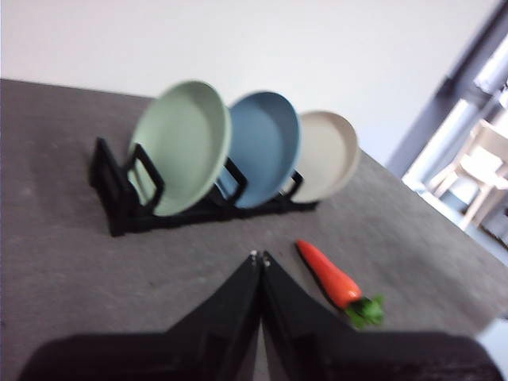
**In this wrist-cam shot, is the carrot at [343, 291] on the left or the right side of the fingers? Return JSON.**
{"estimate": "right"}

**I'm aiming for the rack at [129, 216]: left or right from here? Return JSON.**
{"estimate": "left"}

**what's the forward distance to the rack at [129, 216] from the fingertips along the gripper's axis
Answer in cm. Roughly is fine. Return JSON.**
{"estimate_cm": 32}

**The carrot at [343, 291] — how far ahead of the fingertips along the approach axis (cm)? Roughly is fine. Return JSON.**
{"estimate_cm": 32}

